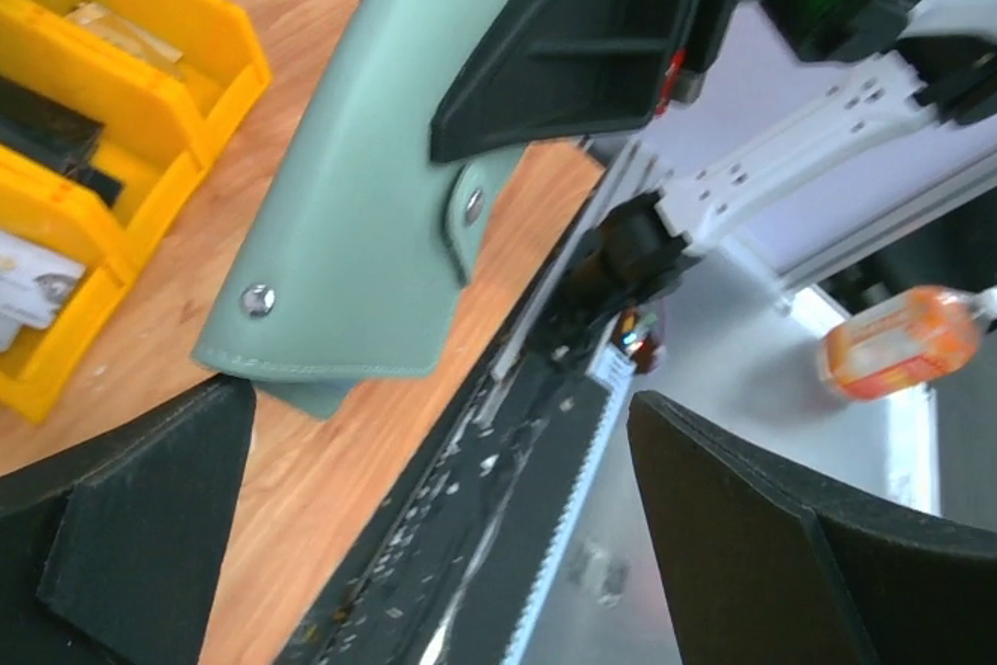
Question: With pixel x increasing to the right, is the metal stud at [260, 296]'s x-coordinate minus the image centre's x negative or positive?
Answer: negative

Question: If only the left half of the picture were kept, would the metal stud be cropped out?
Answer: no

